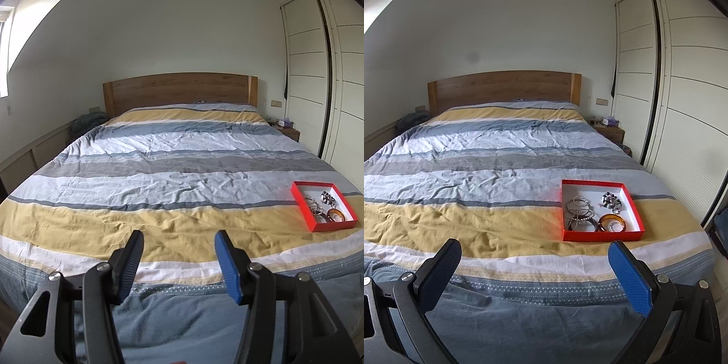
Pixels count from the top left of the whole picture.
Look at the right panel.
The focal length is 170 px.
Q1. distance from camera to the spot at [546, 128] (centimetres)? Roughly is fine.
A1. It's 120cm away.

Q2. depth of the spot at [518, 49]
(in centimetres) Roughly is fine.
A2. Maybe 155cm.

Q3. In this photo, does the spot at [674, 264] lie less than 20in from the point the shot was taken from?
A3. Yes

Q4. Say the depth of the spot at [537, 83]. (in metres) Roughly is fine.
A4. Close to 1.76m.

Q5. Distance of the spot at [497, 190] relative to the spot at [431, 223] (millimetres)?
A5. 225mm

